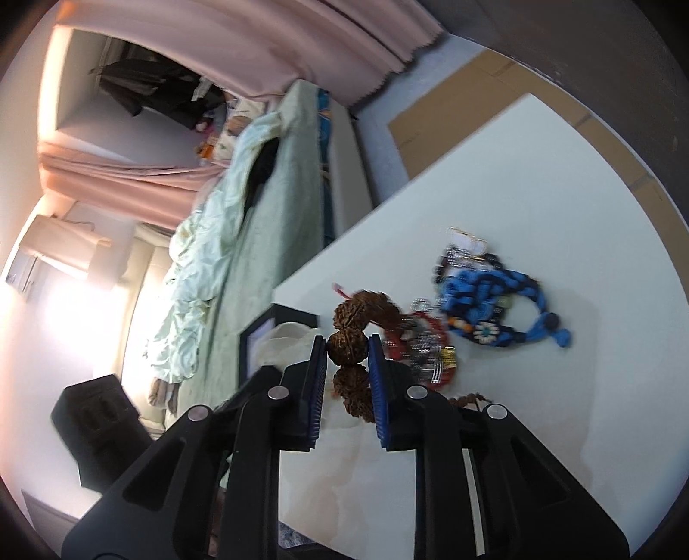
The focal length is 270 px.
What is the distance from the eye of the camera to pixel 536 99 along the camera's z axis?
0.148 meters

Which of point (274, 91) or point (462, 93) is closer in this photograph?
point (462, 93)

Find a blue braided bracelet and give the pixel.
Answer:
(495,292)

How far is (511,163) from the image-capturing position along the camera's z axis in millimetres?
167

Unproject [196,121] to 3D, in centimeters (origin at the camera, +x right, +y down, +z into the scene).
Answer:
(-128.4, -133.5, 172.8)

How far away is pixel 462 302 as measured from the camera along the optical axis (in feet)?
0.531

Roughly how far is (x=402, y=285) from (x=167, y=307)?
1.376 m

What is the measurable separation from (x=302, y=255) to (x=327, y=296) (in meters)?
0.244

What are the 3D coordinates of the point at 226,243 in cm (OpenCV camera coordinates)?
(-37.2, -10.3, 76.7)

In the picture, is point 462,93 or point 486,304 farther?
point 462,93

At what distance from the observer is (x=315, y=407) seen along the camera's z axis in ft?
0.264

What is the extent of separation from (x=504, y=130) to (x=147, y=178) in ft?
7.469

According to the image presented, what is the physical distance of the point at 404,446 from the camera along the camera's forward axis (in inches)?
2.62

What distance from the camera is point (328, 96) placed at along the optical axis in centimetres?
124.6

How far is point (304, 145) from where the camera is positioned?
77.5 centimetres

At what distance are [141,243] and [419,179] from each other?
2.719 m

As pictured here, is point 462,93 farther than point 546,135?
Yes

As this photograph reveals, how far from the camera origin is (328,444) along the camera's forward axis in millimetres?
231

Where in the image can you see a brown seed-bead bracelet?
[360, 308]
